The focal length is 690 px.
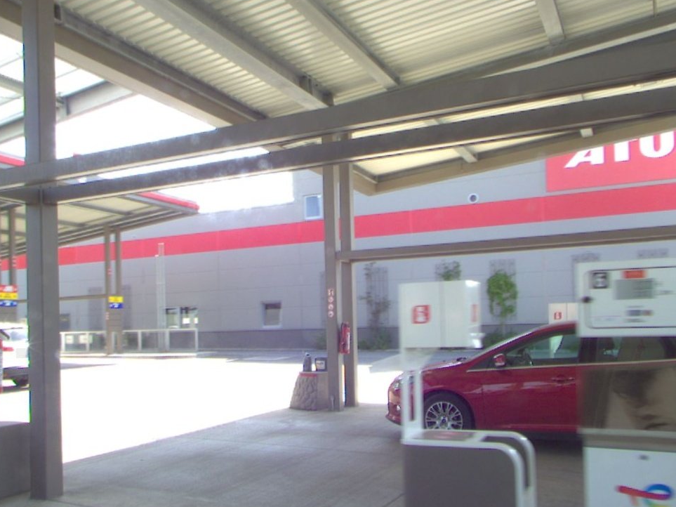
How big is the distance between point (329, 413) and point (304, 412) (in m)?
0.42

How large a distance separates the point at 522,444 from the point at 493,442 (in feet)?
1.11

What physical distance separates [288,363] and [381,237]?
10.0 m

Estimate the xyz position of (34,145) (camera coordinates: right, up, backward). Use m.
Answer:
(-2.62, 0.90, -5.79)

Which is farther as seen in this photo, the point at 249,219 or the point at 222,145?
the point at 249,219

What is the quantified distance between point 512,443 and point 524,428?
77 cm

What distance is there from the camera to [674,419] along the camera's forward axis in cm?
357

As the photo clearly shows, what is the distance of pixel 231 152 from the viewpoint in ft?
14.1

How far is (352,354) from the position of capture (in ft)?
39.2

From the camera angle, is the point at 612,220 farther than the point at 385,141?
Yes

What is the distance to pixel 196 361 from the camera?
25.2 meters

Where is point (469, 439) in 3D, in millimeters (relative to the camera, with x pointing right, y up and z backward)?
(1586, -2182, -8413)

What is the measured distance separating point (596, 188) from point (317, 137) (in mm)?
27160

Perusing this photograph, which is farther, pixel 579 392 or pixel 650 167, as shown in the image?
pixel 650 167

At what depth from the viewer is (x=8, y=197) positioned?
17.7ft

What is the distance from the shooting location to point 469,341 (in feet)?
12.6

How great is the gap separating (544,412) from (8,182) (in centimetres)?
588

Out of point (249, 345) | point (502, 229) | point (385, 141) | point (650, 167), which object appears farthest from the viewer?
point (249, 345)

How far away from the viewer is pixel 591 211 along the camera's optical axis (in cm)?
2907

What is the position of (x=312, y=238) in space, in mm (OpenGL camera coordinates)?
(-1280, 679, -33858)

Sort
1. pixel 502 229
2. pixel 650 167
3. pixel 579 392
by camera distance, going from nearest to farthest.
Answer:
pixel 579 392 < pixel 650 167 < pixel 502 229

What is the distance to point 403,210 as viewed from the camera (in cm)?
3218

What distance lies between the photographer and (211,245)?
36148 mm
